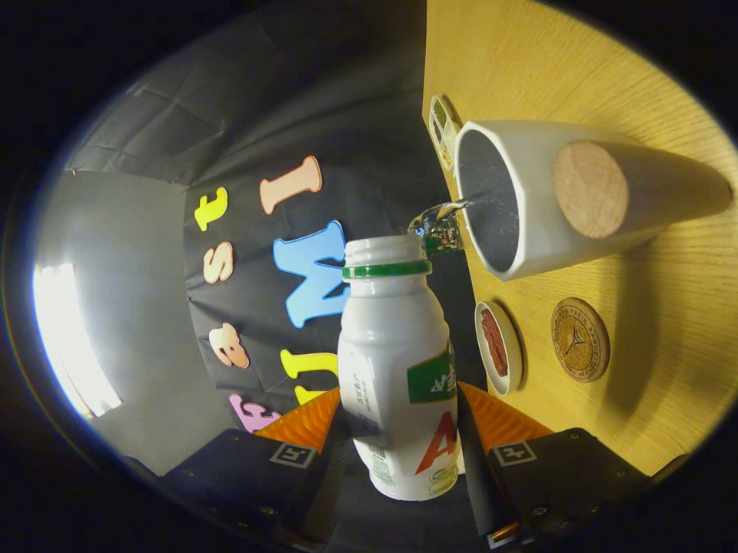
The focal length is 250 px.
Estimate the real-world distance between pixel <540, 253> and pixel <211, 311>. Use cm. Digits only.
130.7
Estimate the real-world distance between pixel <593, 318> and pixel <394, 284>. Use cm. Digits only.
15.0
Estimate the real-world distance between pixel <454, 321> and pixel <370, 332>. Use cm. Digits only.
71.3
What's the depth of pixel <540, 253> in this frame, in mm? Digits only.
64
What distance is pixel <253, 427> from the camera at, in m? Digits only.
0.983
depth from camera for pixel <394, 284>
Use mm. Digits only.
96
